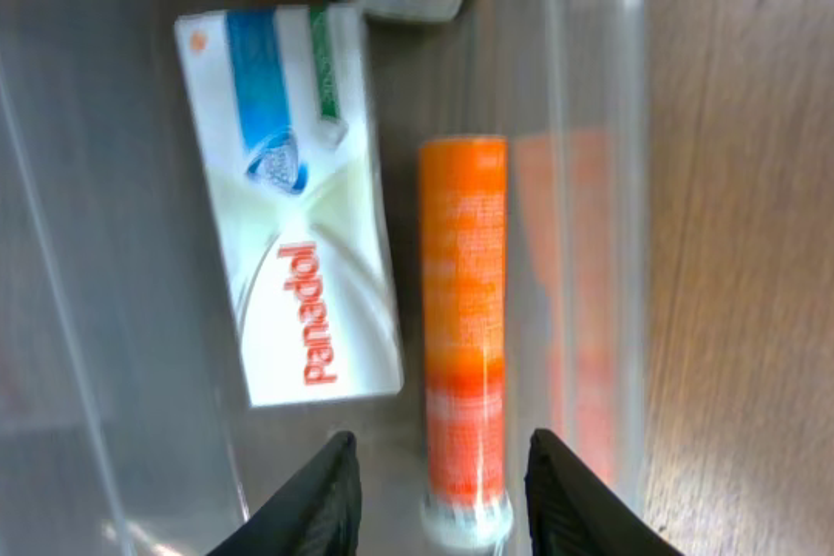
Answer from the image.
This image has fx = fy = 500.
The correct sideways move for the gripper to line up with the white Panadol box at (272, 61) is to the left.
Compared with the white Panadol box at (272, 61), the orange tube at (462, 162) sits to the right in the photo.
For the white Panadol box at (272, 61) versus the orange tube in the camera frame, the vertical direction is up.
